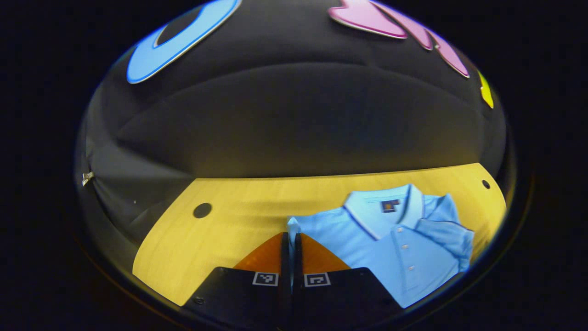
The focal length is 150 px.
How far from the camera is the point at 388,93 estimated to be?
0.150 m

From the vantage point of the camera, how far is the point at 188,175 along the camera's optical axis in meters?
0.338

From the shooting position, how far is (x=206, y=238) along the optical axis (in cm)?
19.7

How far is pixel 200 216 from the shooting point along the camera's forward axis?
0.246 metres

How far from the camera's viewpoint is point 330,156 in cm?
25.2

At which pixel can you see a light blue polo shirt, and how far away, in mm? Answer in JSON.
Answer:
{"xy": [394, 248], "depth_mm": 140}

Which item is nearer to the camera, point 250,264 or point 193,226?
point 250,264

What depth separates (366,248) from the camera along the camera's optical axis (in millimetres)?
158

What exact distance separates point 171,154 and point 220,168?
0.478 feet

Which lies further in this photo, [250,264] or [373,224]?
[373,224]

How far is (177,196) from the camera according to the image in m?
0.311

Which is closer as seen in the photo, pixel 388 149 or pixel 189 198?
pixel 388 149

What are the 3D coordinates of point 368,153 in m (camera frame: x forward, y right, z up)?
(0.236, 0.133, 0.031)

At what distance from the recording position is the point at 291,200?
0.264 meters

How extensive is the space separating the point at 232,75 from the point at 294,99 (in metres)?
0.096

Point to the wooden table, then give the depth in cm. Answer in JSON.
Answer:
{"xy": [220, 230], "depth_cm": 21.4}

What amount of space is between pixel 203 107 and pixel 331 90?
19.5cm

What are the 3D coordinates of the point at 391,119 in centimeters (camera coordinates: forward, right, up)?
(18.0, 15.2, 8.6)

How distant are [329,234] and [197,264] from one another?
22.0cm
